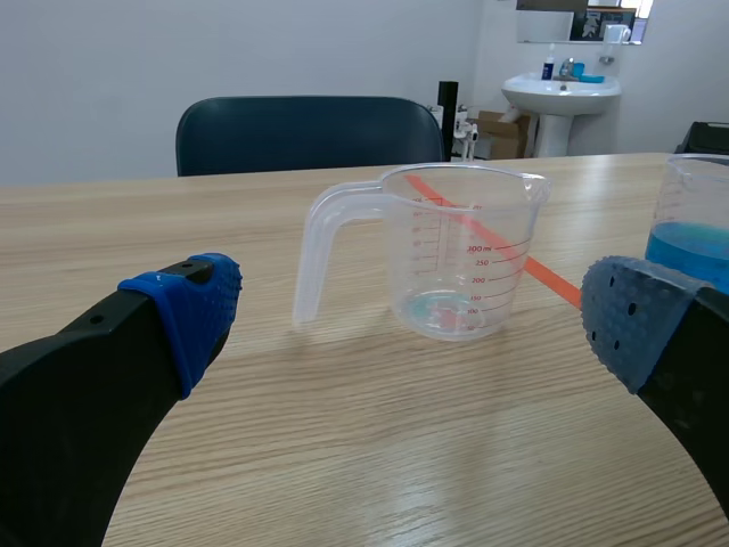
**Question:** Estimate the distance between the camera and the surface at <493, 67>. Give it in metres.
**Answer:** 2.6 meters

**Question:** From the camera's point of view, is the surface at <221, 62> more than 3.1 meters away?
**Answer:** no

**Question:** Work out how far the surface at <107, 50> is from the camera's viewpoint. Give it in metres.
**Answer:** 1.6 meters

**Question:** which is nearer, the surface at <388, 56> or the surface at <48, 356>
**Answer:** the surface at <48, 356>

